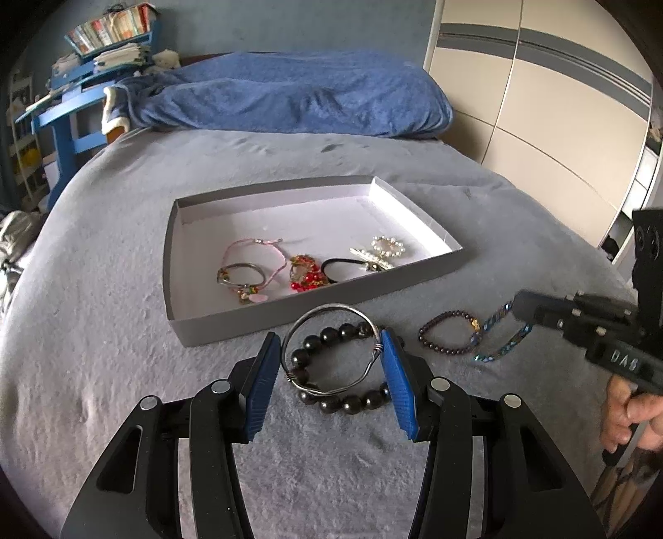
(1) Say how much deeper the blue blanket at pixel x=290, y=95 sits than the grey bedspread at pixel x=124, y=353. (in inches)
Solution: By about 22.9 inches.
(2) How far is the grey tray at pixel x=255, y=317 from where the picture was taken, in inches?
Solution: I'd say 6.9 inches.
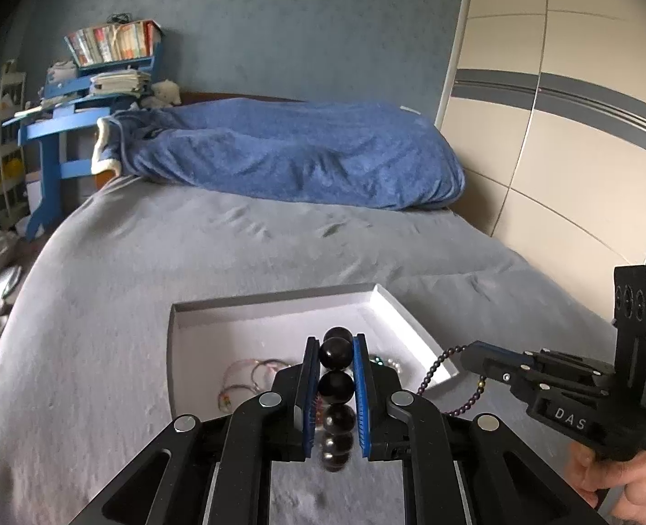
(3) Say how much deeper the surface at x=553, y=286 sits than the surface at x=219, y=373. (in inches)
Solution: By about 13.3 inches.
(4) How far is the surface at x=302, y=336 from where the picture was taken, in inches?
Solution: I'd say 13.3 inches.
